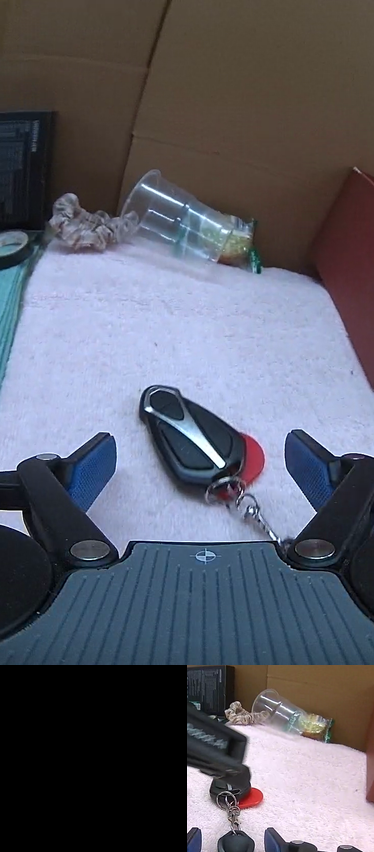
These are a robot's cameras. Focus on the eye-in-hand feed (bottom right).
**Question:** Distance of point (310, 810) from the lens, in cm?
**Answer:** ~21.6 centimeters

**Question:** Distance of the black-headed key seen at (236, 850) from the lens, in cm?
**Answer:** ~12.9 centimeters

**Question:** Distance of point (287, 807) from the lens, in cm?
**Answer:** ~21.6 centimeters

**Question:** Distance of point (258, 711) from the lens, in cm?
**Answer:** ~34.2 centimeters

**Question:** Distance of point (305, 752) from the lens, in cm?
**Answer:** ~31.6 centimeters

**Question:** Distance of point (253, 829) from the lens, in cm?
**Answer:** ~18.4 centimeters

